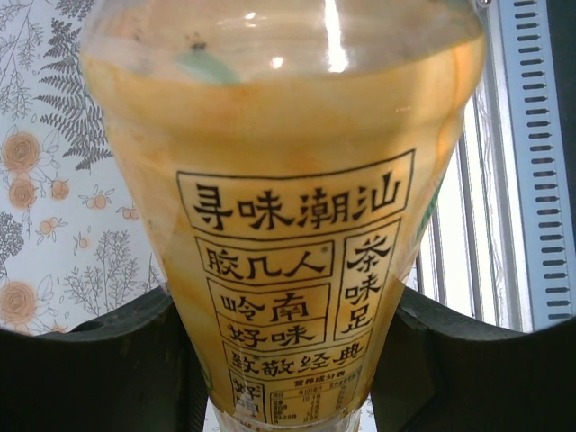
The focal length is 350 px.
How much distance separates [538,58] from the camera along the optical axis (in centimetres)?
31.0

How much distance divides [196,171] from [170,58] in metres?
0.01

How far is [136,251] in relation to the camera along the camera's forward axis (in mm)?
330

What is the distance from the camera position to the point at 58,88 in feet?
1.14

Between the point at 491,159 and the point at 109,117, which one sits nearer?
the point at 109,117

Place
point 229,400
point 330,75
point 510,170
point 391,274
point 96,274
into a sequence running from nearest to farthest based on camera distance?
point 330,75
point 391,274
point 229,400
point 510,170
point 96,274

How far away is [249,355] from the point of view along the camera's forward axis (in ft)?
0.24

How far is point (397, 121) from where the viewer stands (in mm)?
49

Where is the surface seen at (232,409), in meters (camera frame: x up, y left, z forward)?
(-0.051, 0.014, 0.093)

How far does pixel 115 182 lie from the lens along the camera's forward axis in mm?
336

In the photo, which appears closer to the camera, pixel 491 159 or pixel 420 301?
pixel 420 301

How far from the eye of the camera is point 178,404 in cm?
8.8

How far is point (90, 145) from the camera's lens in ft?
1.11

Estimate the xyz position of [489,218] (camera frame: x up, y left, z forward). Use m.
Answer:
(-0.001, -0.179, 0.306)

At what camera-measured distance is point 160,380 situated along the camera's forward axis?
7.8cm

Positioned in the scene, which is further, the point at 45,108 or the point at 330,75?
the point at 45,108

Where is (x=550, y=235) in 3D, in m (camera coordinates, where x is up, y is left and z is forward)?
(-0.016, -0.229, 0.301)

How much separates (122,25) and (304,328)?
5.9cm

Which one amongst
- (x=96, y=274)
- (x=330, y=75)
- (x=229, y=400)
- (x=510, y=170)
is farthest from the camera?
(x=96, y=274)

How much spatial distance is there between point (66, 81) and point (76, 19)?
0.06 meters

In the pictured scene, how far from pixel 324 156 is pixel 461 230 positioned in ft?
0.98

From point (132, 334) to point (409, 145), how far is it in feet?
0.19

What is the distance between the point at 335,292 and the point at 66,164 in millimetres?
361
